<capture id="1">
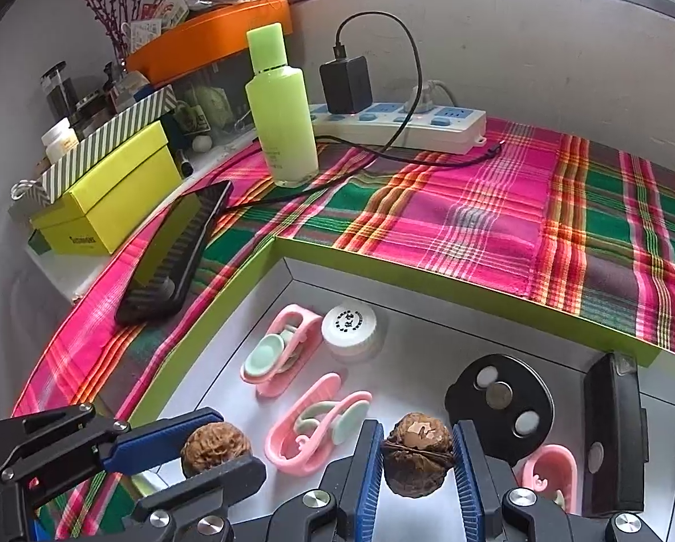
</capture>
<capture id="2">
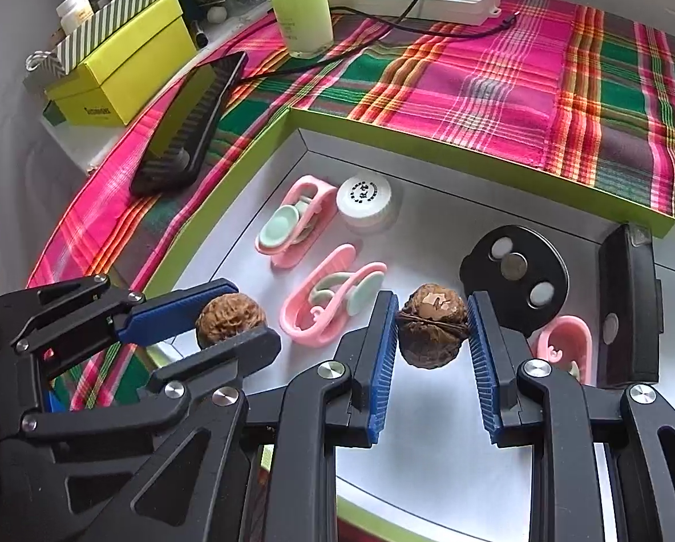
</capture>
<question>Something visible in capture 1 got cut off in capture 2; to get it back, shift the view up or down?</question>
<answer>Up.</answer>
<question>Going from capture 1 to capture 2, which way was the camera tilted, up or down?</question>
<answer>Down.</answer>
